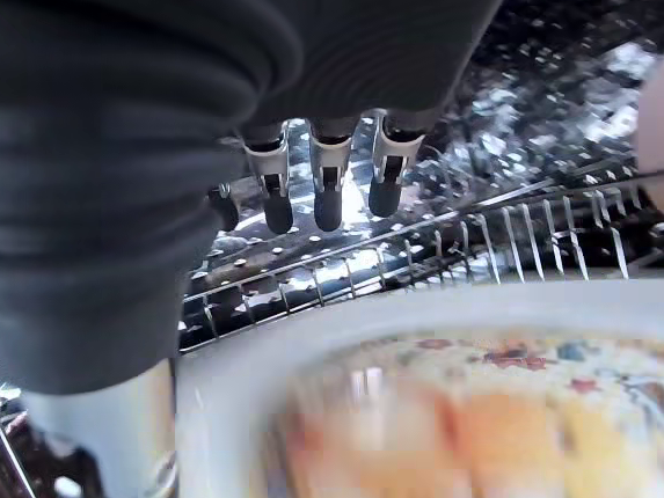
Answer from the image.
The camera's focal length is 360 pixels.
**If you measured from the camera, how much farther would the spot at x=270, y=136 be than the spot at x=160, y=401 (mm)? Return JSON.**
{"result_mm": 52}

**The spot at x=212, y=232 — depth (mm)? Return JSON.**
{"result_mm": 68}

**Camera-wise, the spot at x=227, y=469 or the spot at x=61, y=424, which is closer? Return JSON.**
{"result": "spot at x=61, y=424"}

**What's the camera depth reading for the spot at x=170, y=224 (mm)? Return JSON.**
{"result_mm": 57}

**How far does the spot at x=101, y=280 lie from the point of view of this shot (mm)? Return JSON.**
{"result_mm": 52}

